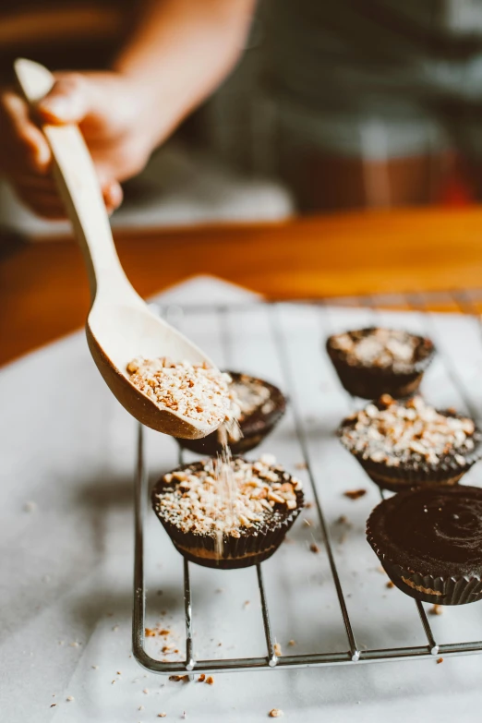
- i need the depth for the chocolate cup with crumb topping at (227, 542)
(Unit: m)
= 0.497
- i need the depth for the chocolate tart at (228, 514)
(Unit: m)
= 0.509
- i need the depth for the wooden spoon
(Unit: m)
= 0.525
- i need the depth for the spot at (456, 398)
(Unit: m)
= 0.647
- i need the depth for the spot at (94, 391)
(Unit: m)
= 0.660
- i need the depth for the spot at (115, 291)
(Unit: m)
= 0.524
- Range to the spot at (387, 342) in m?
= 0.646
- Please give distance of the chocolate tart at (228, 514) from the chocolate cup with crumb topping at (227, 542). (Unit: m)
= 0.016
